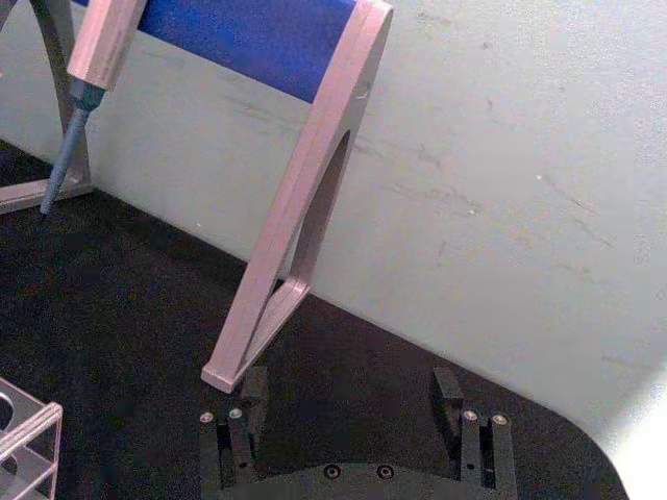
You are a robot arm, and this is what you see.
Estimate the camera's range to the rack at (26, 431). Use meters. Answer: approximately 0.156 meters
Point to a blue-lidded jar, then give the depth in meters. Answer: no blue-lidded jar visible
